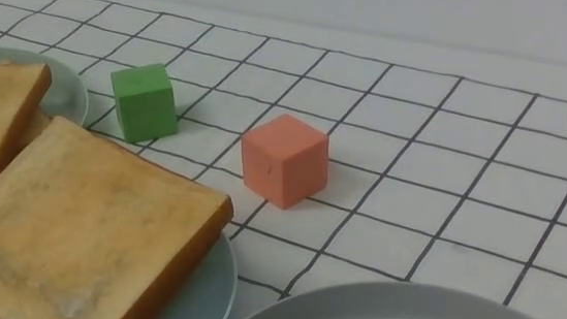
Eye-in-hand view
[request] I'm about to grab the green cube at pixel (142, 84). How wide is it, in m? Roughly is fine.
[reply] Best guess: 0.04 m.
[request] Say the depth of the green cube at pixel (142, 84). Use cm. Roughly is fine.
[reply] The depth is 59 cm.
